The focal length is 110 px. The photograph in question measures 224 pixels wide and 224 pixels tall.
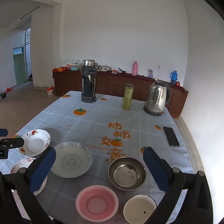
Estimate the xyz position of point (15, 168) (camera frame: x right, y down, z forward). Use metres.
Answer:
(-0.366, 0.218, 0.233)

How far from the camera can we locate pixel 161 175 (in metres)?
0.072

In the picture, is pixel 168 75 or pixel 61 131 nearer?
pixel 61 131

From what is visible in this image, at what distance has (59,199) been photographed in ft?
0.713

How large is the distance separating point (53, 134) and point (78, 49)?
2.843 metres

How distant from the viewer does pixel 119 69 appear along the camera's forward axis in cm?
257.1

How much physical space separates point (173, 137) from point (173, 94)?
2052 mm

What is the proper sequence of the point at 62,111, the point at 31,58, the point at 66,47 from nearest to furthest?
the point at 62,111 < the point at 66,47 < the point at 31,58

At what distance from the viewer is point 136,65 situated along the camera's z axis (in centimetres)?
234.5

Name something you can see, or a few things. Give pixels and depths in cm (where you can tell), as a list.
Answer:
- steel bowl (126, 173): 32.2 cm
- pink bowl (96, 203): 23.3 cm
- pink-rimmed plate (20, 163): 26.1 cm
- red-flower plate (35, 142): 39.9 cm
- white enamel bowl (140, 208)

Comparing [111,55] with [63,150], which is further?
[111,55]

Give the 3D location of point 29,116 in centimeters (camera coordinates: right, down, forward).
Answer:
(-185.3, 7.1, 187.0)

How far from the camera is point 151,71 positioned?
239.9cm

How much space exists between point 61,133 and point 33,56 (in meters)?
4.074

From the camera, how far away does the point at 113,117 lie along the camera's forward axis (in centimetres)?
66.3

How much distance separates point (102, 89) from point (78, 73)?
71.6 cm

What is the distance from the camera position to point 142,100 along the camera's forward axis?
2487mm

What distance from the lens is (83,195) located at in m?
0.221
